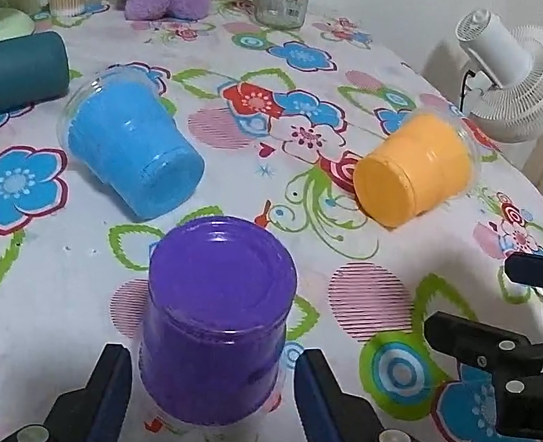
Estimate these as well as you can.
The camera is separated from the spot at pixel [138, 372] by 19.2 cm.
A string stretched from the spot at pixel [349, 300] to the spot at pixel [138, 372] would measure 12.9 cm.
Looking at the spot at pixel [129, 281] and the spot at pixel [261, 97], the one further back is the spot at pixel [261, 97].
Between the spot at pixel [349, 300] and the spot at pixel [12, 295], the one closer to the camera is the spot at pixel [12, 295].
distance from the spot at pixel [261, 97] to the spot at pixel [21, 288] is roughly 28.3 cm
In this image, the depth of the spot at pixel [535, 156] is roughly 121.8 cm.
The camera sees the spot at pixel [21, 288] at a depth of 20.8 cm.
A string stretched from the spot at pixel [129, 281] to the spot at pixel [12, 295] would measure 6.9 cm.
